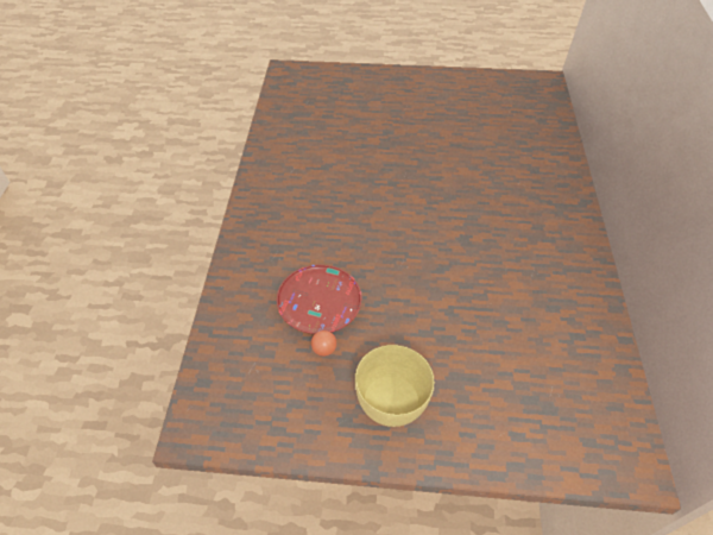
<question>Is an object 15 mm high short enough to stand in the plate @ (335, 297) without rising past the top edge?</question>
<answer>no</answer>
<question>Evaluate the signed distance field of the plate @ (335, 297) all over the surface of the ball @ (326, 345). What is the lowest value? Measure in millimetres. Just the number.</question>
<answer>6</answer>
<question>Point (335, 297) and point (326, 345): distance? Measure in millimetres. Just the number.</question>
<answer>128</answer>
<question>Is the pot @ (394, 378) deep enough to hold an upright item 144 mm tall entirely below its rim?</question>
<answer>no</answer>
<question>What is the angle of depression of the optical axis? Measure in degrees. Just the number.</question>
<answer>51</answer>
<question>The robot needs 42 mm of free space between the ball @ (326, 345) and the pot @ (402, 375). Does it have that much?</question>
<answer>yes</answer>
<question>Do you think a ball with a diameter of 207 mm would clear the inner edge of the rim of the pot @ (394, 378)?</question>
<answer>no</answer>
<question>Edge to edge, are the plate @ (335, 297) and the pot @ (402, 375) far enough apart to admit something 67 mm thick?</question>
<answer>yes</answer>
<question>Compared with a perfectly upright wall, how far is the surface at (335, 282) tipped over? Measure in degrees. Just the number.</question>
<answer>88</answer>
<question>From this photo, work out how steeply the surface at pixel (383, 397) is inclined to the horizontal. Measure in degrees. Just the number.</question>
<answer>0</answer>
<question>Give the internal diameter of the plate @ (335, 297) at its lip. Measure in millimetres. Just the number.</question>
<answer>150</answer>
